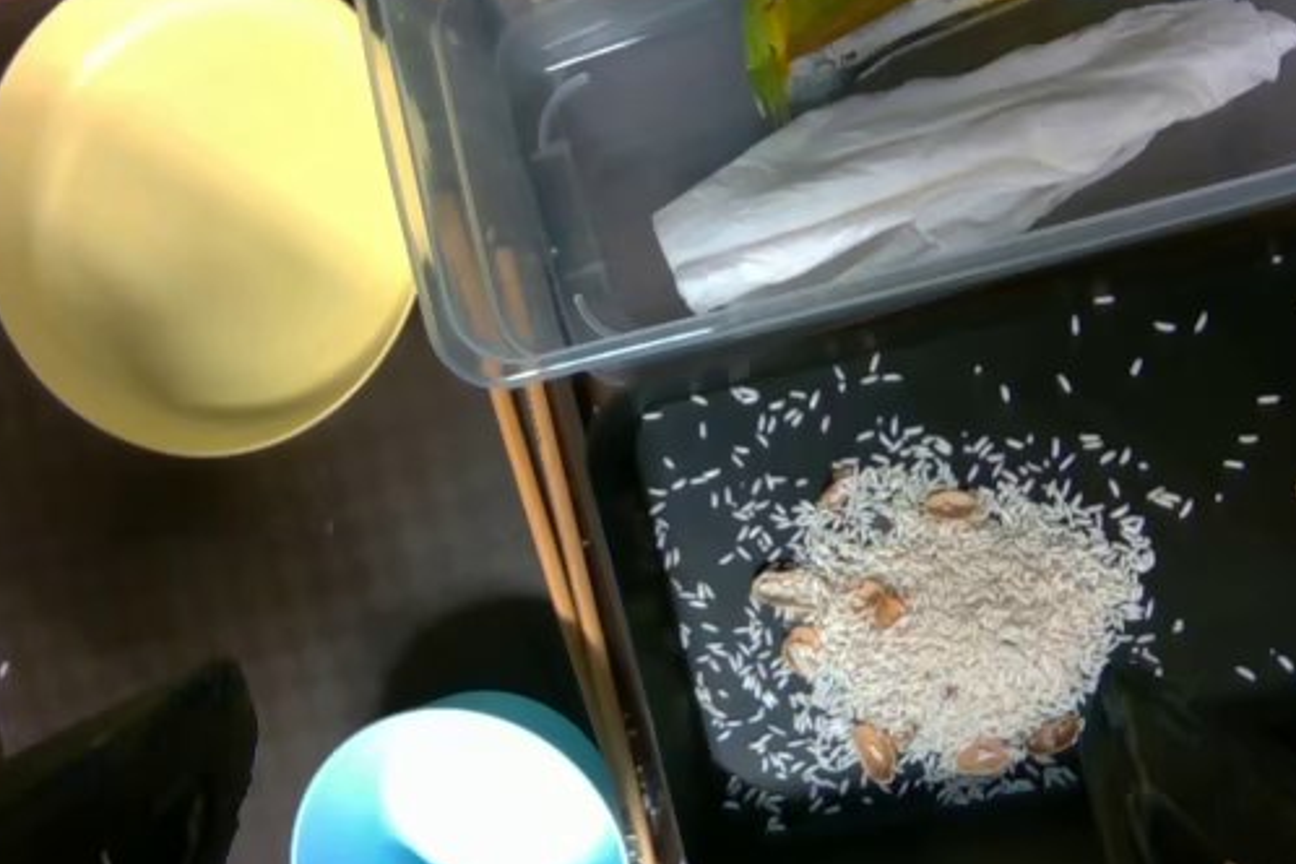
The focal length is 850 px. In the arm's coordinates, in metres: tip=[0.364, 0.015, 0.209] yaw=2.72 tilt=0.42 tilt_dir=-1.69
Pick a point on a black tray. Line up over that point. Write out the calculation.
Black tray: pixel (1276, 576)
Spot straight below the gripper: (738, 506)
Offset right in the image ≈ 0.183 m
Offset up in the image ≈ -0.020 m
Image right, in the arm's axes = (cos(yaw), sin(yaw)) = (cos(2.72), sin(2.72)) = (-0.912, 0.409)
Image up, in the arm's axes = (-sin(yaw), cos(yaw)) = (-0.409, -0.912)
Move = offset right × image right + offset up × image up = 0.183 × (-0.912, 0.409) + (-0.020) × (-0.409, -0.912) = (-0.159, 0.093) m
New position = tip + move = (0.364, 0.015) + (-0.159, 0.093) = (0.205, 0.108) m
Length of the move = √((-0.159)² + 0.093²) = 0.184 m
Lined up before moving (within 0.02 m)? 0.184 ≥ 0.02, so no
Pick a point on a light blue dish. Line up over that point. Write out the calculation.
Light blue dish: pixel (461, 797)
Spot straight below the gripper: (738, 506)
Offset right in the image ≈ -0.107 m
Offset up in the image ≈ -0.117 m
Image right, in the arm's axes = (cos(yaw), sin(yaw)) = (cos(2.72), sin(2.72)) = (-0.912, 0.409)
Image up, in the arm's axes = (-sin(yaw), cos(yaw)) = (-0.409, -0.912)
Move = offset right × image right + offset up × image up = -0.107 × (-0.912, 0.409) + (-0.117) × (-0.409, -0.912) = (0.145, 0.063) m
New position = tip + move = (0.364, 0.015) + (0.145, 0.063) = (0.509, 0.078) m
Length of the move = √(0.145² + 0.063²) = 0.158 m
Lined up before moving (within 0.02 m)? 0.158 ≥ 0.02, so no
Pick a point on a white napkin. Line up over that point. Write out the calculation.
White napkin: pixel (912, 173)
Spot straight below the gripper: (738, 506)
Offset right in the image ≈ 0.055 m
Offset up in the image ≈ 0.111 m
Image right, in the arm's axes = (cos(yaw), sin(yaw)) = (cos(2.72), sin(2.72)) = (-0.912, 0.409)
Image up, in the arm's axes = (-sin(yaw), cos(yaw)) = (-0.409, -0.912)
Move = offset right × image right + offset up × image up = 0.055 × (-0.912, 0.409) + 0.111 × (-0.409, -0.912) = (-0.096, -0.079) m
New position = tip + move = (0.364, 0.015) + (-0.096, -0.079) = (0.268, -0.064) m
Length of the move = √((-0.096)² + (-0.079)²) = 0.124 m
Lined up before moving (within 0.02 m)? 0.124 ≥ 0.02, so no
